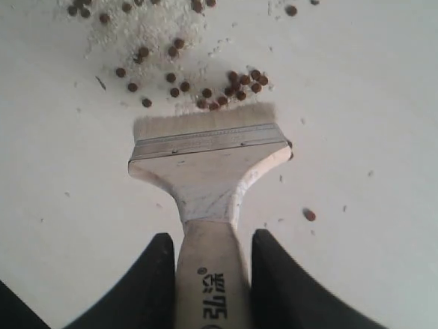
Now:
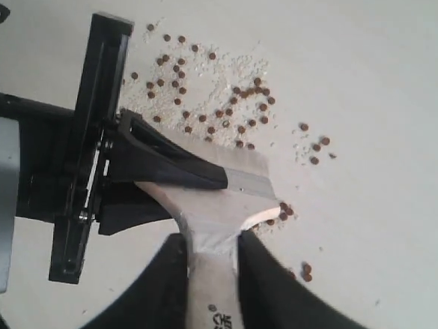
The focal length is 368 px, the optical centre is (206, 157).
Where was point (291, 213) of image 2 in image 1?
[265, 82]
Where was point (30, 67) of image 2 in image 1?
out of view
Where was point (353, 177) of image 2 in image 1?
[341, 26]
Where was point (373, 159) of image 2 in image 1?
out of view
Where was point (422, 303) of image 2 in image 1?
[420, 168]
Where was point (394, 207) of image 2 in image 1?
[390, 59]
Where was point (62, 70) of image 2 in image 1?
out of view
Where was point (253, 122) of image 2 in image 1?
out of view
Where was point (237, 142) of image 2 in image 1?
out of view
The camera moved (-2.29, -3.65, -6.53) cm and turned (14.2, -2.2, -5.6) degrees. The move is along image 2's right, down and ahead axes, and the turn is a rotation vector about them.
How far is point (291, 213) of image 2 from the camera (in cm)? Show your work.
Match in image 1: (265, 82)
Lens distortion: small
Without the rotation = (265, 82) rotated by (-14.2, 2.2, 5.6) degrees = (281, 181)
Disparity in y = 181 - 213 = -32 px
Pixels from centre = 181 - 157 = 24 px
Depth = (focal length · move down - pixels from centre · move ahead) / disparity = (368 · (-3.65) - 24 · (-6.53)) / (-32) = (-1343.2 - (-156.72)) / (-32) = -1186.48 / (-32) = 37.1 cm
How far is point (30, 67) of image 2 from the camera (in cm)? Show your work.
Match in image 1: out of view, so can't triangulate
Depth ≈ 48.4 cm
